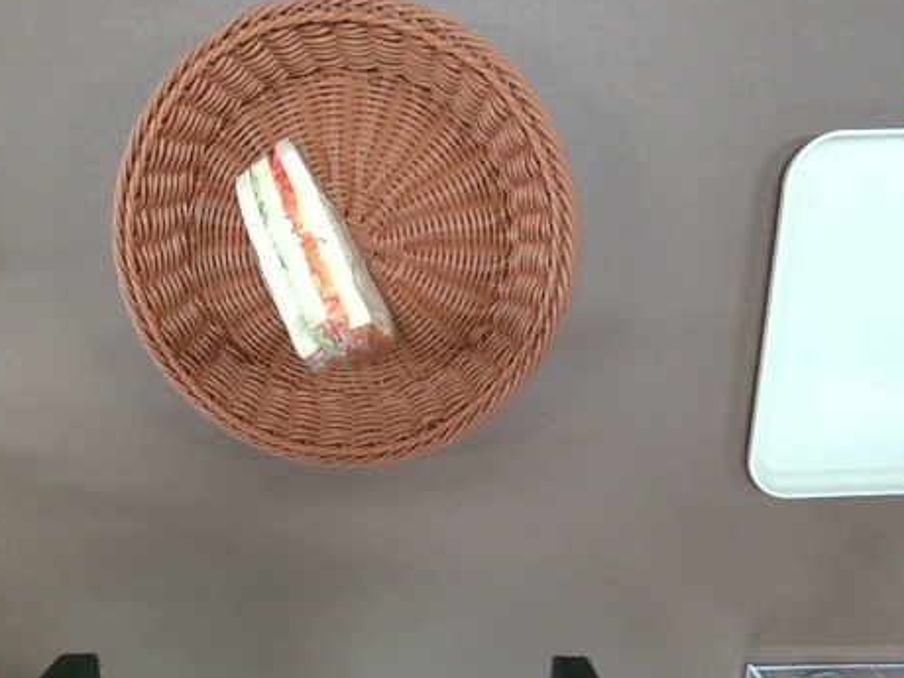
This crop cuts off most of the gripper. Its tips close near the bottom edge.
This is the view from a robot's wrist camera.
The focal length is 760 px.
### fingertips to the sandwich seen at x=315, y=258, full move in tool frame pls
Left by 2.8 centimeters / up by 10.0 centimeters / forward by 29.7 centimeters

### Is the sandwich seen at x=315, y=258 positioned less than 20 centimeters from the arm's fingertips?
No

